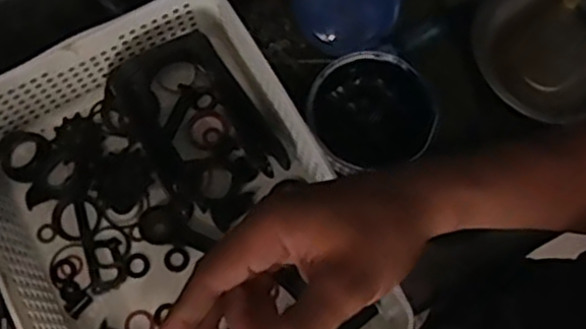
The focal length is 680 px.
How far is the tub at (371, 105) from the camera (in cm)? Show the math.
Endpoints: (305, 114), (438, 114)
Actual size ≈ 11.2 cm
Apparent size = 438 − 305 = 133 px
Depth = focal length × actual size ÷ apparent size = 680 × 11.2 ÷ 133 = 57.3 cm
